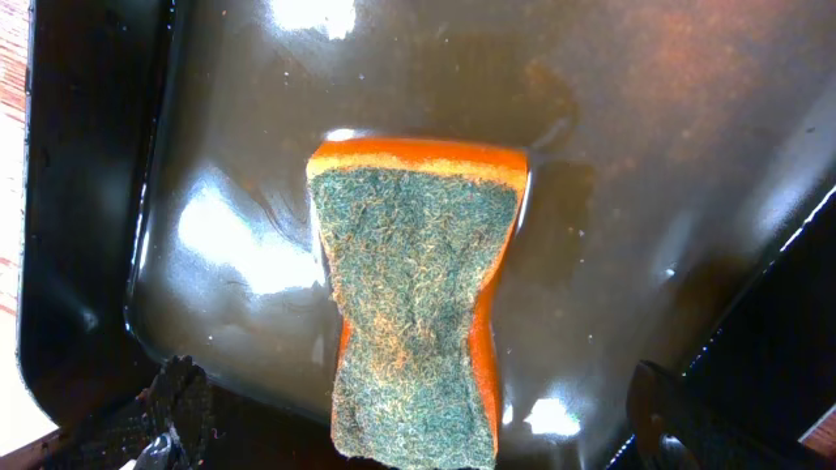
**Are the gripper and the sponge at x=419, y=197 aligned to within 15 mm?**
No.

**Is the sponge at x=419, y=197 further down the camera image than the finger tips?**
No.

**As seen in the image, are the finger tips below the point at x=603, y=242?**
Yes.

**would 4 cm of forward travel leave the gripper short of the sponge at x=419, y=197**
No.

